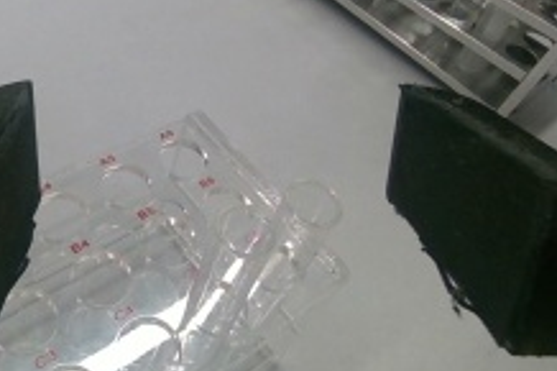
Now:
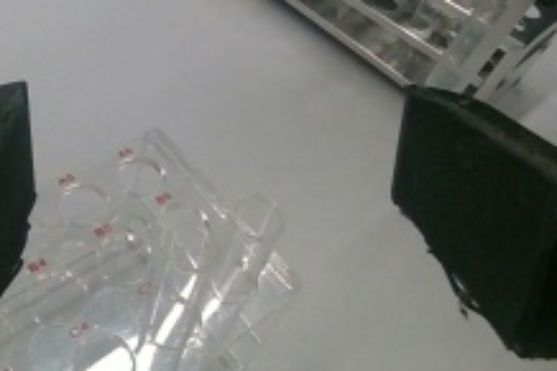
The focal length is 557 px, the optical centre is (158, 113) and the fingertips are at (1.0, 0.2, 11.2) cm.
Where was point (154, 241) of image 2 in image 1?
[198, 226]
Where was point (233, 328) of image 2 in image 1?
[274, 316]
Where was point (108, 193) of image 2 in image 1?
[149, 175]
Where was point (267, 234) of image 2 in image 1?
[321, 220]
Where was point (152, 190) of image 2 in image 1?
[194, 174]
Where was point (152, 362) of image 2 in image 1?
[189, 348]
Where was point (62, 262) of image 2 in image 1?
[100, 244]
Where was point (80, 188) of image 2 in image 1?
[120, 169]
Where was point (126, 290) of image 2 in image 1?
[168, 274]
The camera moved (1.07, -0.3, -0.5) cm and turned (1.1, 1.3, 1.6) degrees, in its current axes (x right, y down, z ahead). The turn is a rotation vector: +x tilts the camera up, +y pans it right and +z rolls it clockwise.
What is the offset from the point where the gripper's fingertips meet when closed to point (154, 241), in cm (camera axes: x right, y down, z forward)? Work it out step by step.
In image 1: (198, 226)
Lens distortion: small
With the camera's turn undone = (198, 226) rotated by (-1.1, -1.3, -1.6) degrees = (189, 236)
Disparity in x = 189 - 154 = 35 px
Pixels from centre = 189 - 158 = 31 px
Depth = (focal length * move right - pixels from centre * move ahead) / disparity = (557 * 1.07 - 31 * (-0.5)) / 35 = (595.99 - (-15.5)) / 35 = 611.49 / 35 = 17.5 cm
Right of the camera = (x - centre x) * depth / focal length = (154 - 158) * 17.5 / 557 = -0.1 cm
Down from the camera = (y - centre y) * depth / focal length = (241 - 113) * 17.5 / 557 = 4.0 cm
Offset = (right, down, depth) - fingertips = (-0.1, 4.0, 17.5) - (1.0, 0.2, 11.2) = (-1.1, 3.8, 6.3) cm
Would closing now pinch that exact spot? no
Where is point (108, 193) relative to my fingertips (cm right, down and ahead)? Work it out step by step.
In image 1: (149, 175)
Lens distortion: small
With the camera's turn undone = (149, 175) rotated by (-1.1, -1.3, -1.6) degrees = (138, 186)
Disparity in x = 138 - 108 = 30 px
Pixels from centre = 138 - 158 = -20 px
Depth = (focal length * move right - pixels from centre * move ahead) / disparity = (557 * 1.07 - (-20) * (-0.5)) / 30 = (595.99 - 10) / 30 = 585.99 / 30 = 19.5 cm
Right of the camera = (x - centre x) * depth / focal length = (108 - 158) * 19.5 / 557 = -1.8 cm
Down from the camera = (y - centre y) * depth / focal length = (193 - 113) * 19.5 / 557 = 2.8 cm
Offset = (right, down, depth) - fingertips = (-1.8, 2.8, 19.5) - (1.0, 0.2, 11.2) = (-2.8, 2.6, 8.3) cm
Would closing now pinch that exact spot? no
